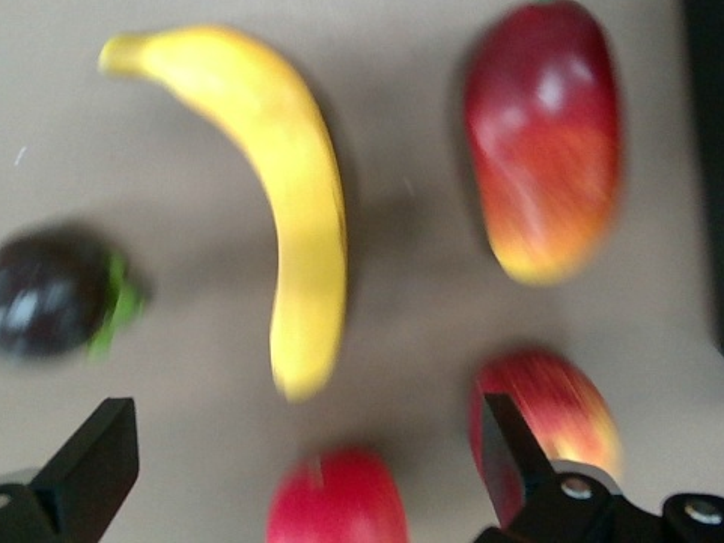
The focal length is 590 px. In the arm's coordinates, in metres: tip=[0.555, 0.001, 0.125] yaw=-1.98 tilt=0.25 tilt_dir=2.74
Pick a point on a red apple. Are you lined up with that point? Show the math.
Red apple: at (339, 497)
Spot straight below the gripper: (325, 251)
Offset right in the picture ≈ 0.003 m
Offset up in the picture ≈ -0.131 m
Picture right, in the arm's axes = (cos(yaw), sin(yaw)) = (cos(-1.98), sin(-1.98)) = (-0.398, -0.917)
Picture up, in the arm's axes = (-sin(yaw), cos(yaw)) = (0.917, -0.398)
Move = offset right × picture right + offset up × picture up = 0.003 × (-0.398, -0.917) + (-0.131) × (0.917, -0.398) = (-0.121, 0.049) m
Target = tip + move = (0.555, 0.001) + (-0.121, 0.049) = (0.434, 0.050) m
Distance to move = √((-0.121)² + 0.049²) = 0.131 m
Lined up (within 0.02 m)? 0.131 ≥ 0.02, so no
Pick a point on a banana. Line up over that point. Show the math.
Banana: at (222, 72)
Spot straight below the gripper: (325, 251)
Offset right in the picture ≈ -0.039 m
Offset up in the picture ≈ 0.080 m
Picture right, in the arm's axes = (cos(yaw), sin(yaw)) = (cos(-1.98), sin(-1.98)) = (-0.398, -0.917)
Picture up, in the arm's axes = (-sin(yaw), cos(yaw)) = (0.917, -0.398)
Move = offset right × picture right + offset up × picture up = -0.039 × (-0.398, -0.917) + 0.080 × (0.917, -0.398) = (0.089, 0.004) m
Target = tip + move = (0.555, 0.001) + (0.089, 0.004) = (0.644, 0.005) m
Distance to move = √(0.089² + 0.004²) = 0.089 m
Lined up to begin with (within 0.02 m)? 0.089 ≥ 0.02, so no
